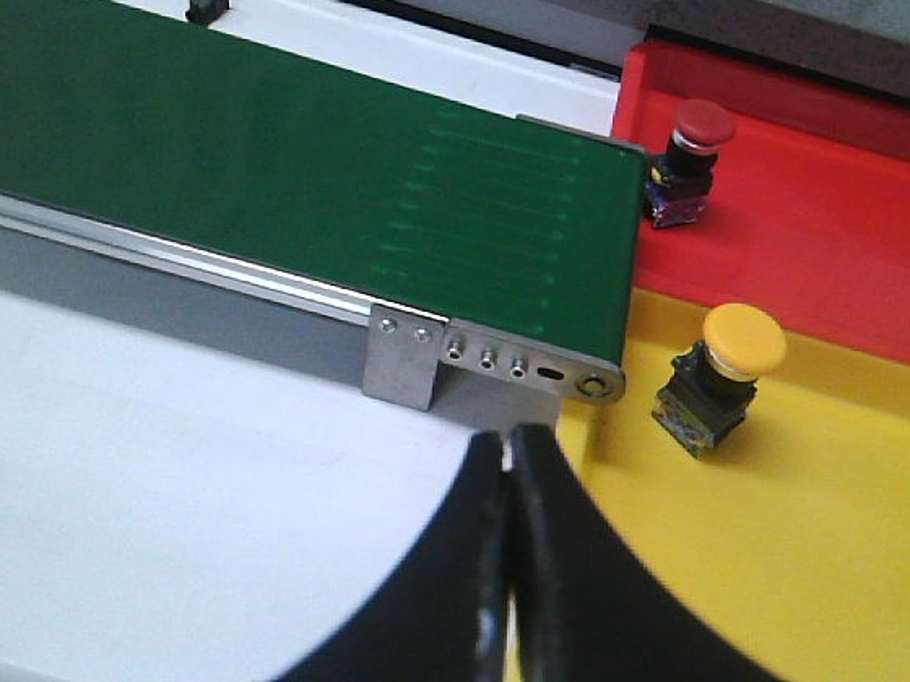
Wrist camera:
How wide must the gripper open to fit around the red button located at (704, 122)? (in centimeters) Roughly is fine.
about 3 cm
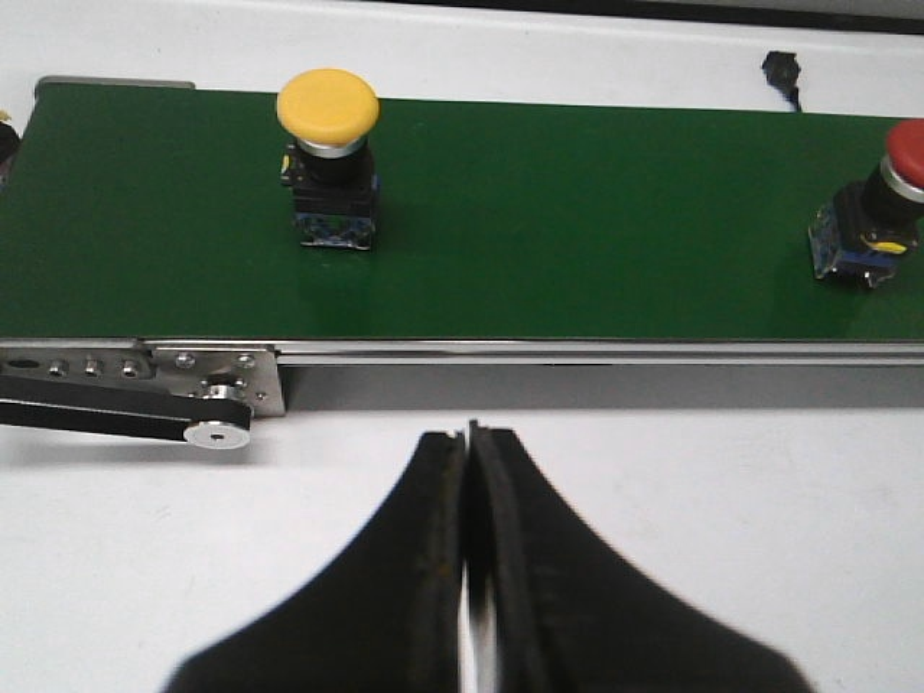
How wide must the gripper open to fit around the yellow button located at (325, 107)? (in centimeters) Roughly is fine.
about 4 cm
